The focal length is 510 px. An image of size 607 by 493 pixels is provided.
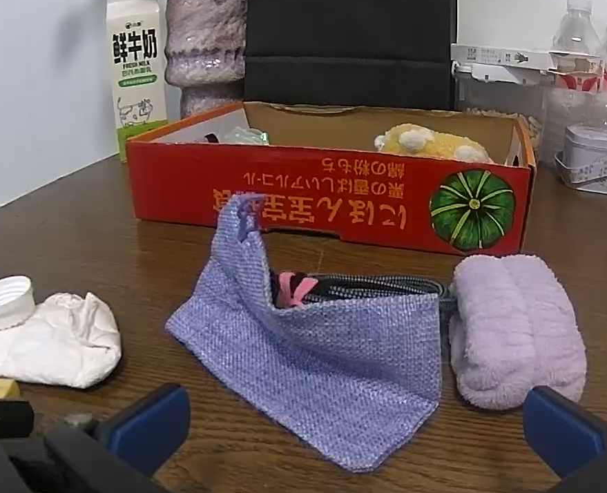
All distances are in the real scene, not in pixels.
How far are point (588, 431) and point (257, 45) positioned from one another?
0.60 metres

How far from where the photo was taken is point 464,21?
23.84 inches

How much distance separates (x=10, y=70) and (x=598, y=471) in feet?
3.70

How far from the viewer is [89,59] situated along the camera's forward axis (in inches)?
32.24

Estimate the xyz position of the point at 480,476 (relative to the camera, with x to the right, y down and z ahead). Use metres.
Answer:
(0.066, 0.088, 0.173)

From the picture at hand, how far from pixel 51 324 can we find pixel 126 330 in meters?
0.04

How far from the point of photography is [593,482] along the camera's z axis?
0.204 ft

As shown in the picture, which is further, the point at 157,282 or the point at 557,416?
the point at 157,282

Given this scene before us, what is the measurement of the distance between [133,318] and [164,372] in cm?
6.1

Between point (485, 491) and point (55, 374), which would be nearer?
point (485, 491)

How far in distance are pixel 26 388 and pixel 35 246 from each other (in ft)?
0.69

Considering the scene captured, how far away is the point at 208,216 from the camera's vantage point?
41.6 centimetres

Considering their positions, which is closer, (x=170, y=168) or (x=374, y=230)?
(x=374, y=230)

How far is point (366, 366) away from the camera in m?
0.21

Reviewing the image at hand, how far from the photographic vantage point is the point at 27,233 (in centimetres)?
43.8

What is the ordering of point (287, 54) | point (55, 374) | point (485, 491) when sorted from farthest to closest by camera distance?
point (287, 54)
point (55, 374)
point (485, 491)

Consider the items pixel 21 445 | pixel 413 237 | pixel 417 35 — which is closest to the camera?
pixel 21 445

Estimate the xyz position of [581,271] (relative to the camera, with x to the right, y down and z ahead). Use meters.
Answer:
(0.198, 0.016, 0.330)

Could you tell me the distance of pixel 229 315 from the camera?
0.26 m

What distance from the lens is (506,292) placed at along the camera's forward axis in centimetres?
21.6

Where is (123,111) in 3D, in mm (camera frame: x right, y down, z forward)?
(-240, -177, 634)

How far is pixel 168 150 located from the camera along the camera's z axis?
0.40 metres

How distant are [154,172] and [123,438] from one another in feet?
1.13
